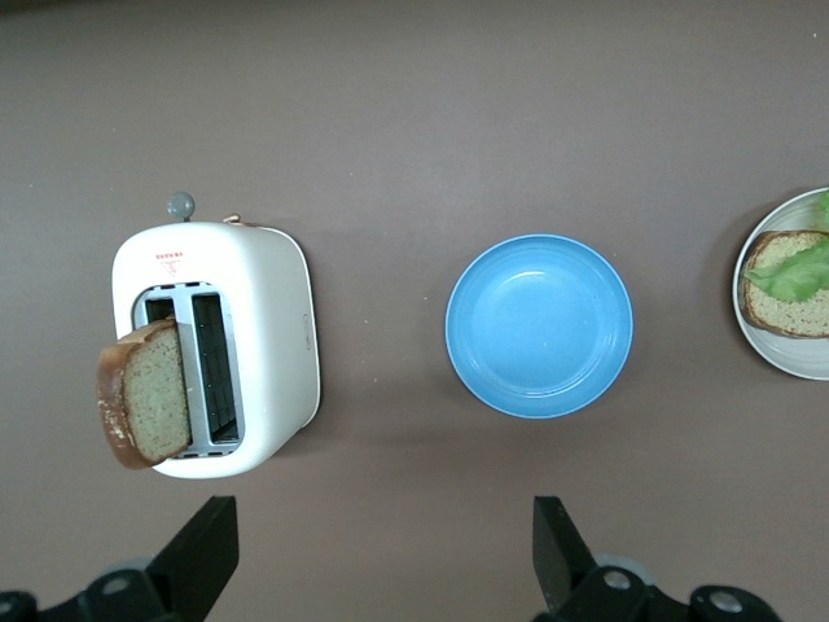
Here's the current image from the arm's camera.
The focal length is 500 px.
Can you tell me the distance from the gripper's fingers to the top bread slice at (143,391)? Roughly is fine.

28 cm

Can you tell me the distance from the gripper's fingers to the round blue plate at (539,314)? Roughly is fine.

41 cm

